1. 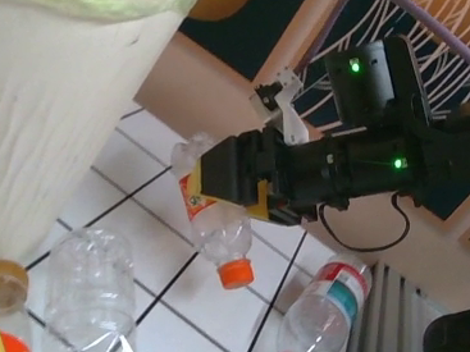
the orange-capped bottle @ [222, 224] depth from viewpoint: 459 mm
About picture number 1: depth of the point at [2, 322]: 360 mm
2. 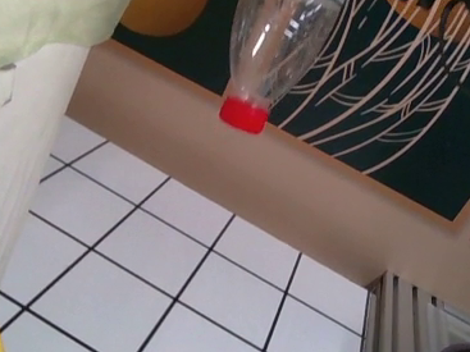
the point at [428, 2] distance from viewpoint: 320 mm
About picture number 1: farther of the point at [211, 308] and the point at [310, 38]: the point at [310, 38]
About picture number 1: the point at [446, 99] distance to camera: 677 mm
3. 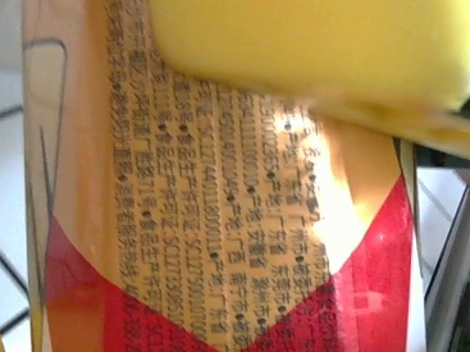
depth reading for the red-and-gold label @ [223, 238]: 68 mm
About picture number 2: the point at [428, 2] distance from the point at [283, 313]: 358 mm
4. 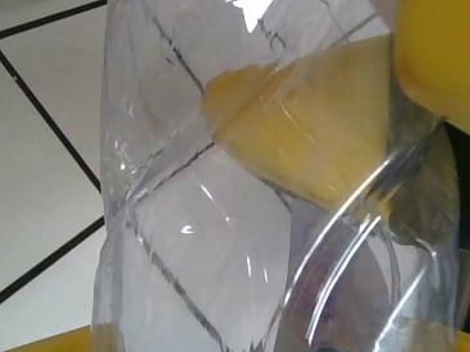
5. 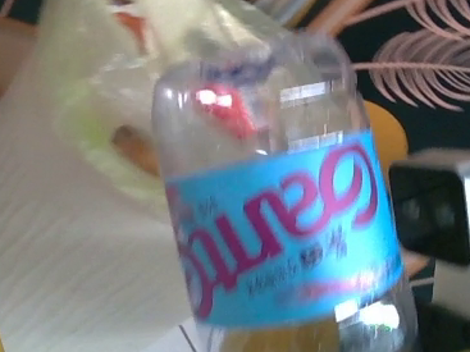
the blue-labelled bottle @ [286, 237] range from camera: 144 mm
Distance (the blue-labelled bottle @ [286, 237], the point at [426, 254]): 94 mm
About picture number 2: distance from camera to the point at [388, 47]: 606 mm
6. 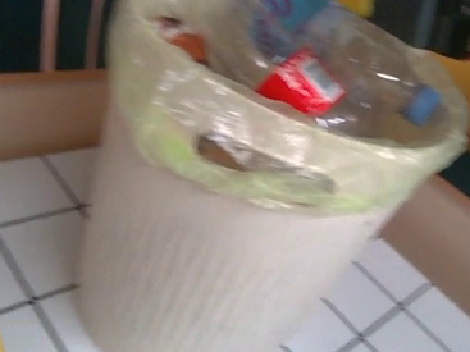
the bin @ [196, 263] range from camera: 332 mm
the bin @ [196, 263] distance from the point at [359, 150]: 129 mm
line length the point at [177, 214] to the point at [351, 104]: 159 mm
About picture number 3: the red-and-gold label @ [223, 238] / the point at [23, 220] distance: 227 mm
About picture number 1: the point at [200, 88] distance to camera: 785 mm
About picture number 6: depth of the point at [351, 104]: 380 mm
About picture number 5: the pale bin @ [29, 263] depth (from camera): 317 mm
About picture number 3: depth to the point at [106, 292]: 70 mm
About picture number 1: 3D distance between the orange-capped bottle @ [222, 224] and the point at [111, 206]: 150 mm
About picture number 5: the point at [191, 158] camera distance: 153 mm
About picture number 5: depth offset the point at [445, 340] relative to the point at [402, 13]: -534 mm
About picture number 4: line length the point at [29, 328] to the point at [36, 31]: 144 mm
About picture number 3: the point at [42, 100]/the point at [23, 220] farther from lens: the point at [23, 220]
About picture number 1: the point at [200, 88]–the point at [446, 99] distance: 358 mm
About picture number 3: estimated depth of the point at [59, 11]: 74 mm
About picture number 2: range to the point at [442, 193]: 653 mm
